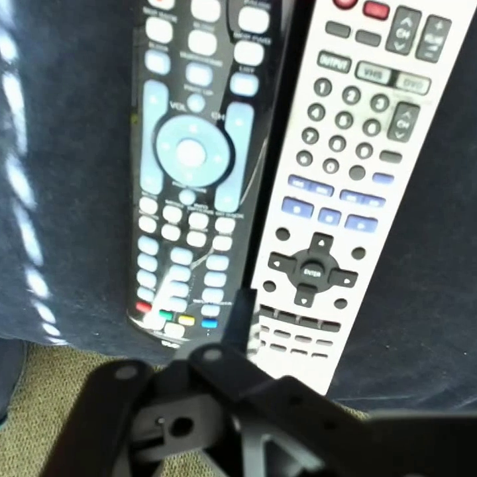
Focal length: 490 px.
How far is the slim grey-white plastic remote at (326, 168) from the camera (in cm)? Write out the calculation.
Real size ≈ 5.1 cm
Edge pixels: (281, 151), (402, 198)
Size in the image = √((402 - 281)² + (198 - 151)²) = 130 px
Depth = focal length · real size / size in the image = 490 · 5.1 / 130 = 19.2 cm
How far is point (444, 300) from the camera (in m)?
0.247
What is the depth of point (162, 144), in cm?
16.5
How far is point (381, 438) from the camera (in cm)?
7.9
